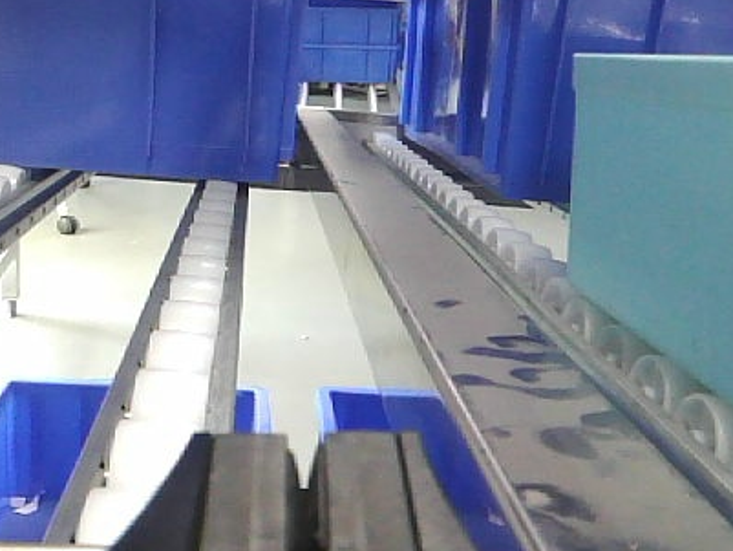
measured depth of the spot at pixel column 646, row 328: 36 centimeters
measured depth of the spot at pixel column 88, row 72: 58 centimeters
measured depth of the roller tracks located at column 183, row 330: 36 centimeters
